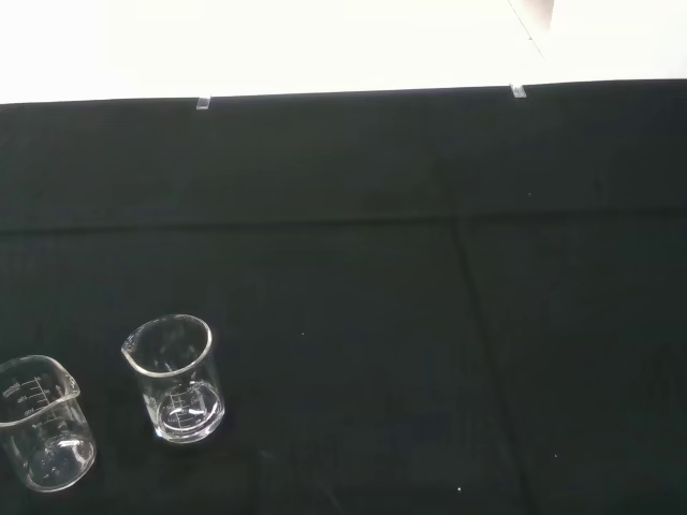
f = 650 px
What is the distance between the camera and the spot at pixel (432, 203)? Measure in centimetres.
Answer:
83.8
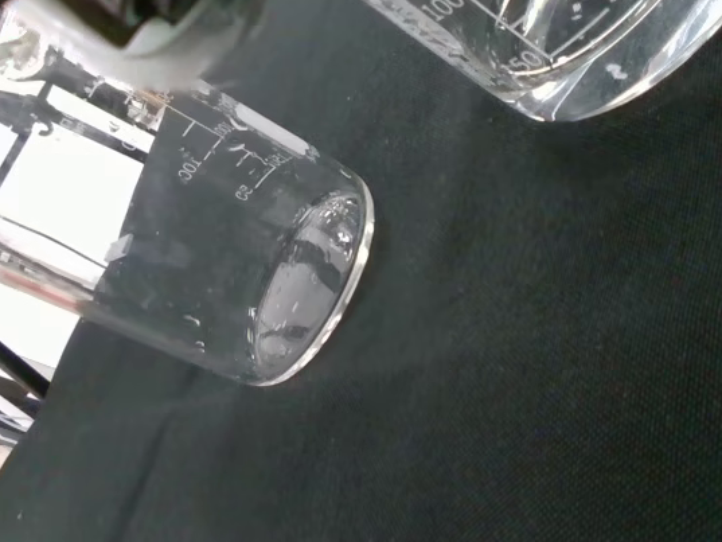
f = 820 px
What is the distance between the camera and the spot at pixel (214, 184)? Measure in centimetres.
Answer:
18.9
